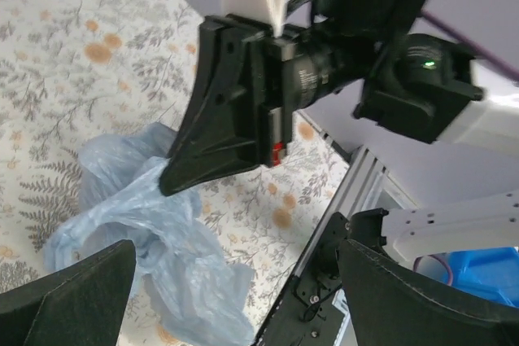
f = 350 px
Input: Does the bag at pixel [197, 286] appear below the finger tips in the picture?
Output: Yes.
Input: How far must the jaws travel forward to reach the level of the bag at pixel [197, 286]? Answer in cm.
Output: About 5.6 cm along the axis.
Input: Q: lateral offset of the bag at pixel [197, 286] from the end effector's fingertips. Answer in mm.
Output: About 38 mm to the left, I think.
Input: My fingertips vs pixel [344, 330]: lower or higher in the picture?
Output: The fingertips are higher in the picture.
